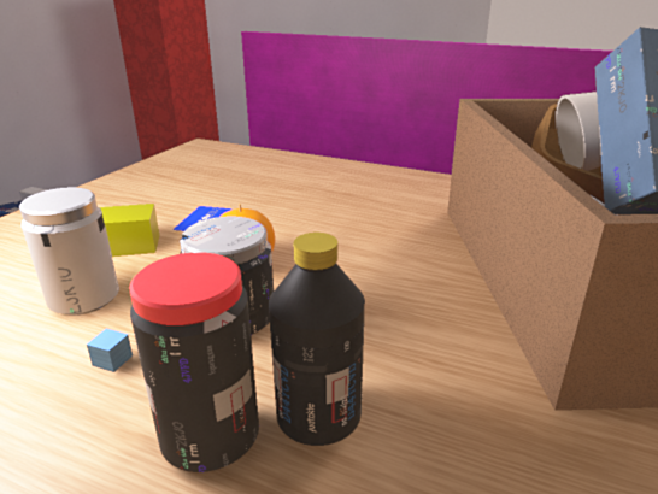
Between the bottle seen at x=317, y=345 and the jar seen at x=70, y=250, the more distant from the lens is the jar.
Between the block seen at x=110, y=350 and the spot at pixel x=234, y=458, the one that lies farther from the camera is the block seen at x=110, y=350.
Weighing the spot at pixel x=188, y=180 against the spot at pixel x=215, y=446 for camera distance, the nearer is the spot at pixel x=215, y=446.
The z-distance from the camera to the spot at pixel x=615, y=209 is 42.9 cm.
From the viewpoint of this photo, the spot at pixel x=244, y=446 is 37.3 cm away.
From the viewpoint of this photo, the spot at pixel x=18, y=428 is 40.9 cm away.
